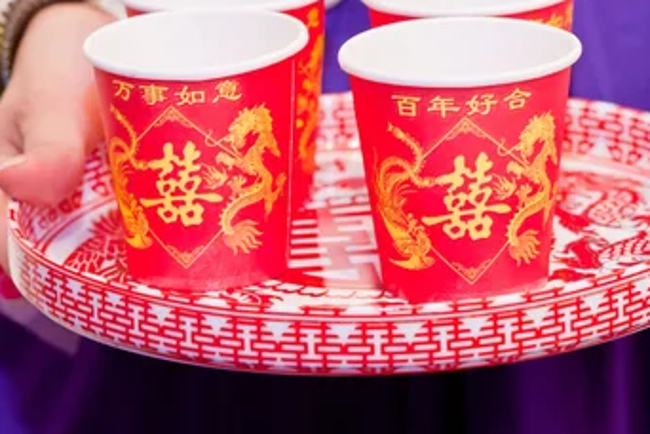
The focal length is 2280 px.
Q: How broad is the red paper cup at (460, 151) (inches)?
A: Somewhere near 2.6 inches.
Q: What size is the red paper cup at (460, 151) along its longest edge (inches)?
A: It's about 3.6 inches long.
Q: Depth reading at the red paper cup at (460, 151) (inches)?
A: About 29.2 inches from the camera.
